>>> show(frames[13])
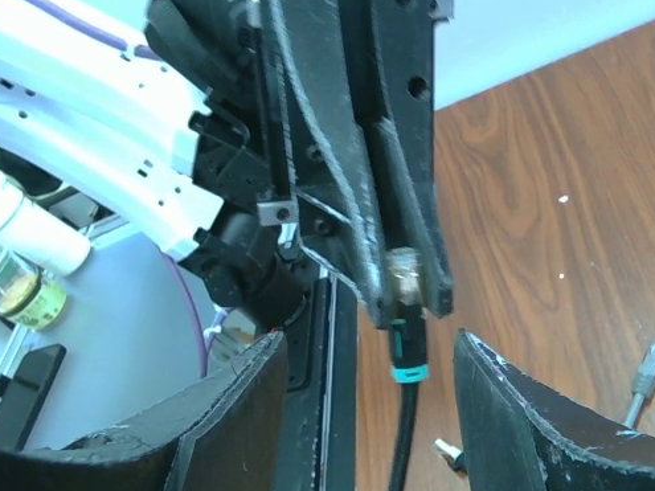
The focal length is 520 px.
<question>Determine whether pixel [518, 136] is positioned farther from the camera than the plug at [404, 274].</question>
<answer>yes</answer>
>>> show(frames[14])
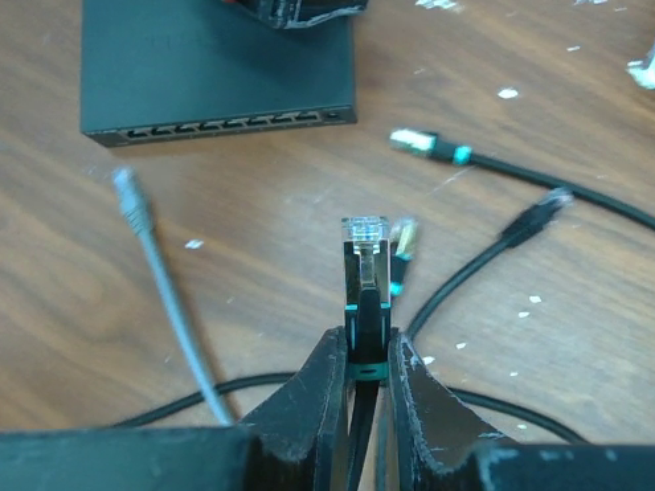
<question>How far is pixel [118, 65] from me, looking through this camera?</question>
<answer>I'd say 32.0cm.</answer>
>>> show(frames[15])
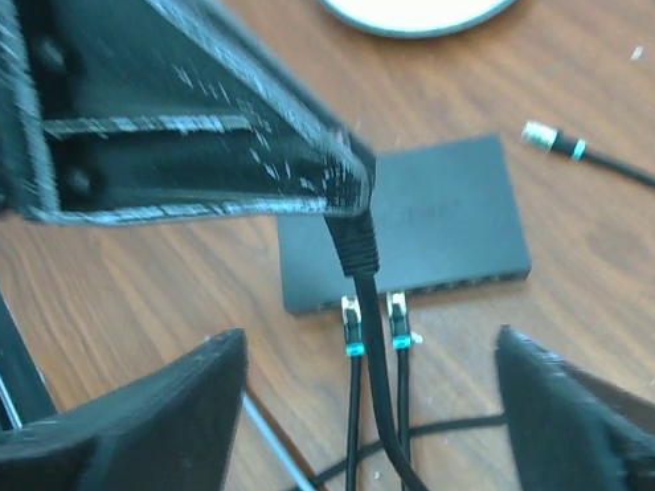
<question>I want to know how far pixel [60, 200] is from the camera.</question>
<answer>The depth is 13.1cm.</answer>
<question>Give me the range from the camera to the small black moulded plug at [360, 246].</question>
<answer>Looks like 15.5cm.</answer>
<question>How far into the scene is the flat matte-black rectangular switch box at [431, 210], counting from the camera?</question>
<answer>The camera is 33.8cm from the flat matte-black rectangular switch box at [431, 210].</answer>
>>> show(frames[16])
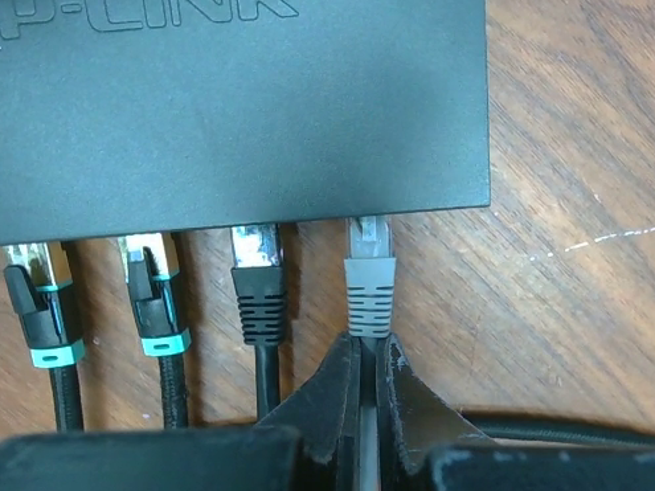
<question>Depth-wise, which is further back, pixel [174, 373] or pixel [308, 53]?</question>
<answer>I think pixel [174, 373].</answer>
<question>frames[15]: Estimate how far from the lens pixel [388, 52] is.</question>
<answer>Depth: 42.6cm.</answer>
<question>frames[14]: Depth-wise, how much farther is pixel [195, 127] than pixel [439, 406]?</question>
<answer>Something like 22.4cm.</answer>
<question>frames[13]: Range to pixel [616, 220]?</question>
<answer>About 42.7cm from the camera.</answer>
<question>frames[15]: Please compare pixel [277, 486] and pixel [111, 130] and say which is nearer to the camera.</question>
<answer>pixel [111, 130]</answer>
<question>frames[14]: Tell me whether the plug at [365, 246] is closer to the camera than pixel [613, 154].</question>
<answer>yes</answer>
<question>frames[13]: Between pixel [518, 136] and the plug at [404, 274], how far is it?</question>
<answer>About 46.1cm, straight-line.</answer>
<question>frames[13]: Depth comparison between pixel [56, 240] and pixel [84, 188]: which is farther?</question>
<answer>Pixel [56, 240] is further.</answer>
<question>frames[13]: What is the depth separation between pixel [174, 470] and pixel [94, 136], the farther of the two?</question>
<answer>About 34.6cm further away.</answer>
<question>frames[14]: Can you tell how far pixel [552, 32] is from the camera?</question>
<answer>Pixel [552, 32] sits about 30.0cm away.</answer>
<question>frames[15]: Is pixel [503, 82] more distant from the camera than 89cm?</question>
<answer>no</answer>
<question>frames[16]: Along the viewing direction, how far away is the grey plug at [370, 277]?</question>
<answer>About 12.9cm from the camera.</answer>
